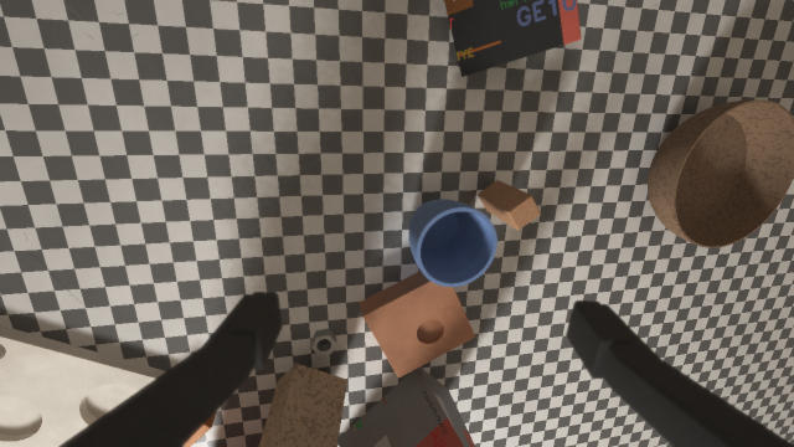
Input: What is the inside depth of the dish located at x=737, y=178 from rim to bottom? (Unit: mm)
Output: 35
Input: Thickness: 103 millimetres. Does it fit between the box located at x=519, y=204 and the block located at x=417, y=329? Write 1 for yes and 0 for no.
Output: 0
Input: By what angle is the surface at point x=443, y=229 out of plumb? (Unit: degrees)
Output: 90
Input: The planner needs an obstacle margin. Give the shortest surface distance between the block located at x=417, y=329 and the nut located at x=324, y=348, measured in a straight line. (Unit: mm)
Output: 33
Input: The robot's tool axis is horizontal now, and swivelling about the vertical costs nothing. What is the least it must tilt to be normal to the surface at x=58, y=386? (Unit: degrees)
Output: 90
